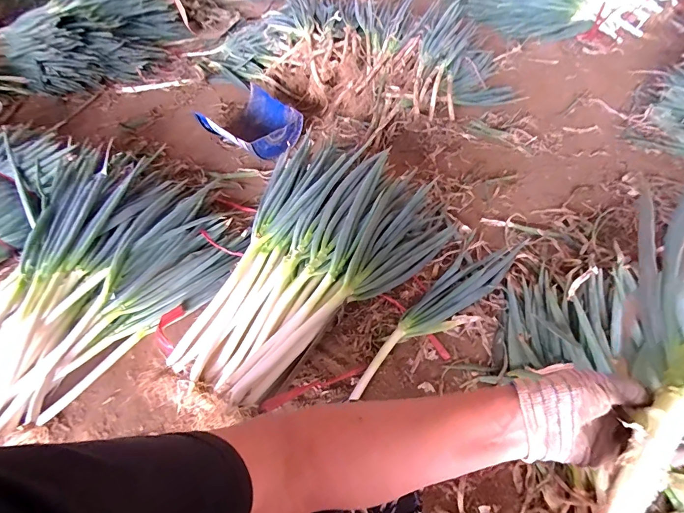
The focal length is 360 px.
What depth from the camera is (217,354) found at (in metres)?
0.82

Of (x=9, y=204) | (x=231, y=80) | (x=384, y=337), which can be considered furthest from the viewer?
(x=231, y=80)

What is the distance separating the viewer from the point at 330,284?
88.8 cm

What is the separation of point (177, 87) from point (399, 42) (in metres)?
1.29

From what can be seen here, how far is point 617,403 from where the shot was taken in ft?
1.08

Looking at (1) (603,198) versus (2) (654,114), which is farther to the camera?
(2) (654,114)

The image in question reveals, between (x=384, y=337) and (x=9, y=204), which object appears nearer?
(x=384, y=337)

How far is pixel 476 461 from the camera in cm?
33.4

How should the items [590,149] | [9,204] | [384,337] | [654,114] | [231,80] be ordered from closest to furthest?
[384,337], [9,204], [590,149], [654,114], [231,80]

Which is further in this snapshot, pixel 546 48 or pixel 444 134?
pixel 546 48

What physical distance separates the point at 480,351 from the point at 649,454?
65.0 cm

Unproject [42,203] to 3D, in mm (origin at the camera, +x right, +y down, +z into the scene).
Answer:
(-1079, -192, 1310)

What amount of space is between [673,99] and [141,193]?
7.528 ft

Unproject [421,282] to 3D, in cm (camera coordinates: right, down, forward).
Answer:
(23.6, 7.8, 107.4)

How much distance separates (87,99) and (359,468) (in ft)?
8.50

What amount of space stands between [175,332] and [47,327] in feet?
1.01

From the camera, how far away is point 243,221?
1314mm

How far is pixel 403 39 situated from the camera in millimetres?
1915

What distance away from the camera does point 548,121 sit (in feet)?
5.50

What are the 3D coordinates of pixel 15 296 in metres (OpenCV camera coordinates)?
(-0.991, 0.120, 1.105)

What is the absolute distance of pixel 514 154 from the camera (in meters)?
1.50

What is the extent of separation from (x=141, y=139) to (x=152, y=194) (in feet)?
2.29

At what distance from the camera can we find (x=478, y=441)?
33.2 cm
